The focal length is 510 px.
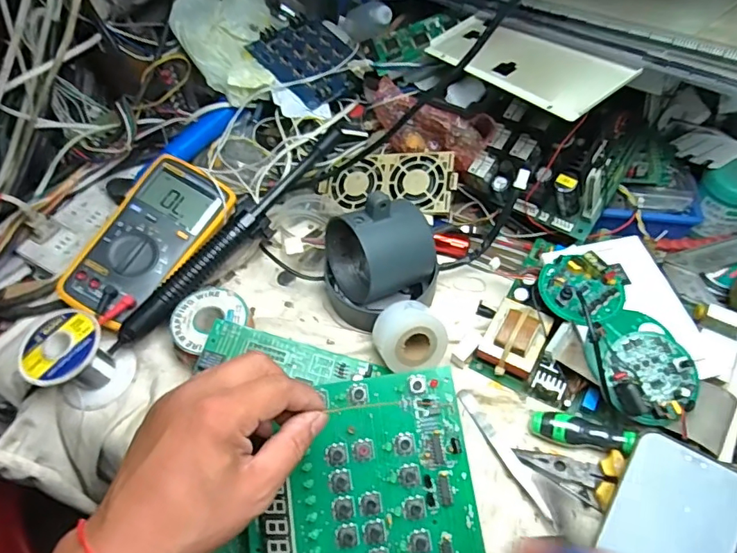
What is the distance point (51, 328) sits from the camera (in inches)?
16.57

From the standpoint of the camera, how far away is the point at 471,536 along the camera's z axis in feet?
1.147

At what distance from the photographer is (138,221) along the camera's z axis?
0.495m

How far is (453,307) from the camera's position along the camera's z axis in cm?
49.8

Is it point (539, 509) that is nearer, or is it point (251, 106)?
point (539, 509)

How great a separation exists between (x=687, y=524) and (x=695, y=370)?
0.115 m

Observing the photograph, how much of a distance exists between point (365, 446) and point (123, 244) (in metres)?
0.301

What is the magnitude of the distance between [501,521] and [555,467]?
0.061m

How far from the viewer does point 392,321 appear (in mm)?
433

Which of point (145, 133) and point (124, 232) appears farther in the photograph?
point (145, 133)

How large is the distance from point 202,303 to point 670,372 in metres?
0.401

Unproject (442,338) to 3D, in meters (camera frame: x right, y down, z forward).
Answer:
(0.064, 0.053, 0.437)

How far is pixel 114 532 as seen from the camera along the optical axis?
0.249 m

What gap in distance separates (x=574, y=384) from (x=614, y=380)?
0.035 m

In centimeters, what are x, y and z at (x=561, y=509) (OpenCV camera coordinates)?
(14.9, 17.9, 38.9)

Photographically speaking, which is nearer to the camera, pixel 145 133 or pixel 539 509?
pixel 539 509

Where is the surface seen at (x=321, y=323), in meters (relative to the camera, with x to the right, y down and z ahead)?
(-0.046, 0.046, 0.493)

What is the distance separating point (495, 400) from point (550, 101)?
0.824 ft

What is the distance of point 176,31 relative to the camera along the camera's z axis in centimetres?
59.6

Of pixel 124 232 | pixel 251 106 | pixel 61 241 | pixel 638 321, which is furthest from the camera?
pixel 251 106

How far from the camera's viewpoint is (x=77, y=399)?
44.8 cm

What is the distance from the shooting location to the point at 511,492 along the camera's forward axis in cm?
39.7

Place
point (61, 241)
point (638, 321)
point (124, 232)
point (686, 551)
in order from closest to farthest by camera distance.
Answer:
point (686, 551)
point (638, 321)
point (124, 232)
point (61, 241)
